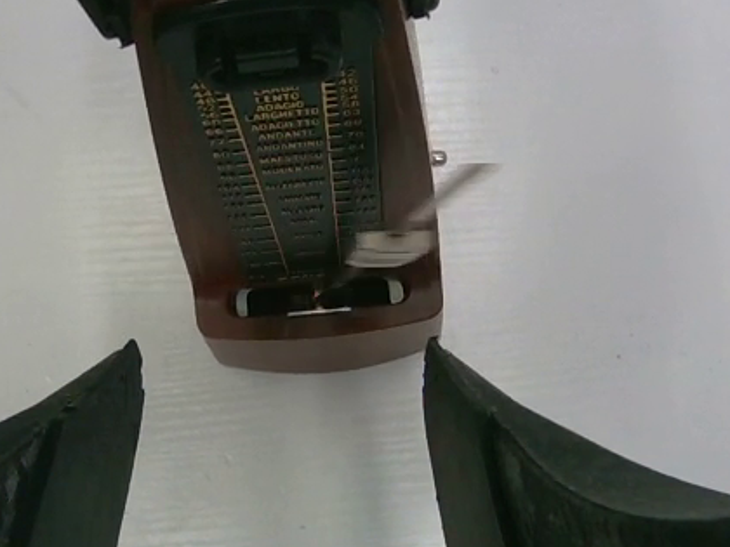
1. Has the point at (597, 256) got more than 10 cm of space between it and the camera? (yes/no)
yes
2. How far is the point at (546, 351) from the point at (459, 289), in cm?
4.2
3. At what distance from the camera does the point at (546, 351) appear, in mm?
280
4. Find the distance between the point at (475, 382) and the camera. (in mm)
126
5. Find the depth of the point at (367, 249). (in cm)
18.9
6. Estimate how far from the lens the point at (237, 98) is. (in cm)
11.0
